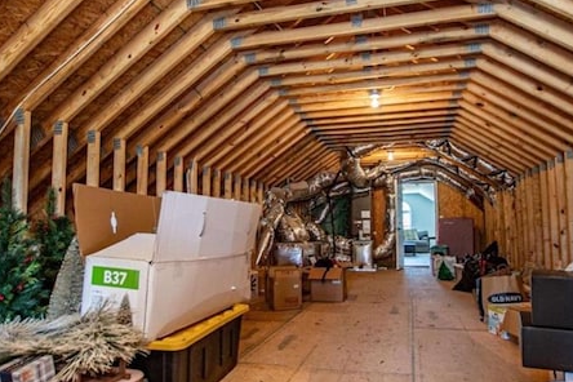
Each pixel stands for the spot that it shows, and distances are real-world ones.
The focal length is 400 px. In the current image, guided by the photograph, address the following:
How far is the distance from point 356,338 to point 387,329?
17.0 inches

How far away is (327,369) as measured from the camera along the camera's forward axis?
2.58m

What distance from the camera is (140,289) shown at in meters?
1.87

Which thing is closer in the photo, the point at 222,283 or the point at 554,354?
the point at 554,354

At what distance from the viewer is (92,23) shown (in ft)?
9.39

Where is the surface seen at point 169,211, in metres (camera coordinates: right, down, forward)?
(-0.54, 0.10, 1.90)

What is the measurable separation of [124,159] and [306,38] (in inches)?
81.1

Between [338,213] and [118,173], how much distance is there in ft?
21.3

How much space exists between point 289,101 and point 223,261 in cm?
308

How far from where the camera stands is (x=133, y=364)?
6.68 ft

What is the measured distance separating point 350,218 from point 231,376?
739cm

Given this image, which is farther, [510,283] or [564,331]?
[510,283]

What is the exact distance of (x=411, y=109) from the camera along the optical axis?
5.18 metres

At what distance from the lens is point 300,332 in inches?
139

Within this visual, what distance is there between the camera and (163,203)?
6.08 feet

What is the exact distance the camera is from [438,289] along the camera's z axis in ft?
19.2

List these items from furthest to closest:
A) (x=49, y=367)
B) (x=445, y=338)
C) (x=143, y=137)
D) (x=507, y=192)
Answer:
1. (x=507, y=192)
2. (x=143, y=137)
3. (x=445, y=338)
4. (x=49, y=367)

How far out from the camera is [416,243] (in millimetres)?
11353

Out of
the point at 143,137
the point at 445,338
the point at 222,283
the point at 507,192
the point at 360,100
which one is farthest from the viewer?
the point at 507,192

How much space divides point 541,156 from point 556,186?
44cm

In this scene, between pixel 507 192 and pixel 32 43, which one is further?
pixel 507 192

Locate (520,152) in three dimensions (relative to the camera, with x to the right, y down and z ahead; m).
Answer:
(3.02, -0.49, 5.07)

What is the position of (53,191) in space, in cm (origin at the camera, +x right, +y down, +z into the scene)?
(-183, 1, 329)
